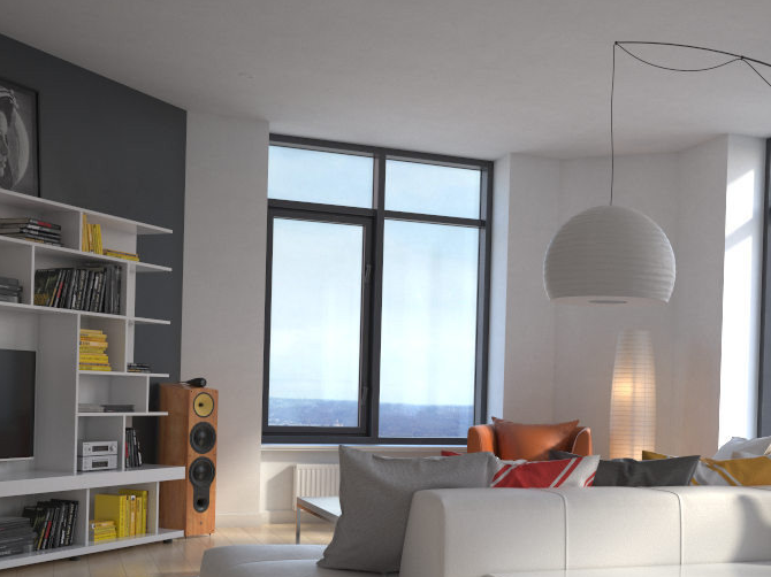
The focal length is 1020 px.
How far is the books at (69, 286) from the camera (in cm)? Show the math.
Edges: (71, 268), (65, 308)
Real span: about 24.1 cm
Apparent span = sqrt((71 - 65)^2 + (308 - 268)^2) = 40 px
Depth = focal length * real span / apparent span = 1020 * 24.1 / 40 = 614.5 cm
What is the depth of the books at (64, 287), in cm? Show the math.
Edges: (68, 268), (61, 307)
Real span: about 23.4 cm
Apparent span = sqrt((68 - 61)^2 + (307 - 268)^2) = 40 px
Depth = focal length * real span / apparent span = 1020 * 23.4 / 40 = 596.7 cm
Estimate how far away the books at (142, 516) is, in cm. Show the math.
Edges: (133, 489), (133, 534)
Real span: about 28.9 cm
Apparent span = 534 - 489 = 45 px
Depth = focal length * real span / apparent span = 1020 * 28.9 / 45 = 655.1 cm
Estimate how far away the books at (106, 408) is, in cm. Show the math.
Edges: (78, 407), (134, 408)
Real span: about 35.5 cm
Apparent span = sqrt((134 - 78)^2 + (408 - 407)^2) = 56 px
Depth = focal length * real span / apparent span = 1020 * 35.5 / 56 = 646.6 cm
